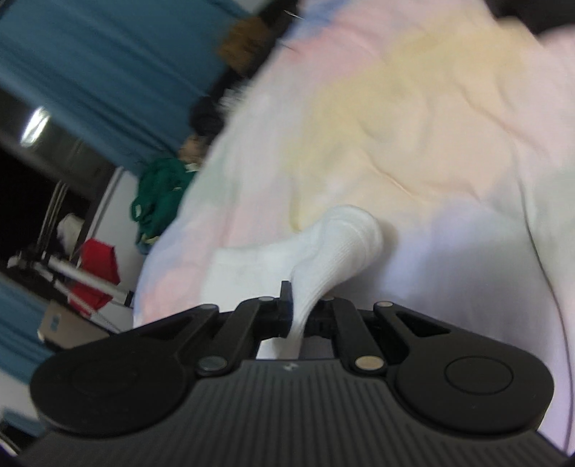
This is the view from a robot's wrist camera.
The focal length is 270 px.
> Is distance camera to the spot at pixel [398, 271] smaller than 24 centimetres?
Yes
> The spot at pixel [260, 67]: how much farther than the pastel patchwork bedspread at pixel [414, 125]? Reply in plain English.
The depth offset of the spot at pixel [260, 67] relative to the pastel patchwork bedspread at pixel [414, 125] is 61.9 centimetres.
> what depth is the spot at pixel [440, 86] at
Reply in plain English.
The estimated depth of the spot at pixel [440, 86] from the camera is 21.4 centimetres.
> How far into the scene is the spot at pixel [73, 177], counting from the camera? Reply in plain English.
The spot at pixel [73, 177] has a depth from the camera of 134.6 centimetres.
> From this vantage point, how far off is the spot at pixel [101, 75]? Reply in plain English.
From the lens, the spot at pixel [101, 75] is about 105.9 centimetres away.
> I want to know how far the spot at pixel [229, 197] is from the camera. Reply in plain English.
The photo places the spot at pixel [229, 197] at a depth of 40.2 centimetres.
